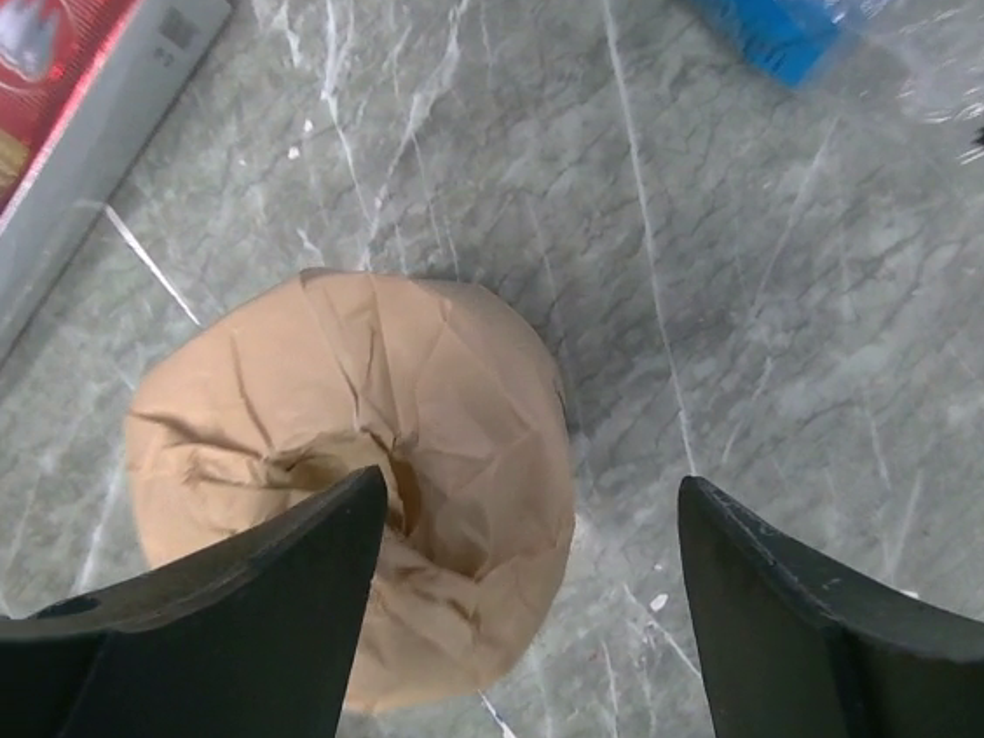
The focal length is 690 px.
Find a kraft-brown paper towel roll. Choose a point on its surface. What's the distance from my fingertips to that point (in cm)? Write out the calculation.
Where the fingertips would meet: at (528, 488), depth ≈ 14.9 cm
Kraft-brown paper towel roll: at (342, 372), depth ≈ 14.9 cm
Ahead = object depth − fingertip depth = 14.9 − 14.9 = 0.0 cm
Right of the fingertips ≈ -4.1 cm
Down from the fingertips ≈ -2.5 cm
Total distance = √(ahead² + right² + down²) = √(0.0² + (-4.1)² + (-2.5)²) = 4.8 cm
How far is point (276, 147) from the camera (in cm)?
25.2
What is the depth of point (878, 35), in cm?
17.1
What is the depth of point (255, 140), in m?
0.252
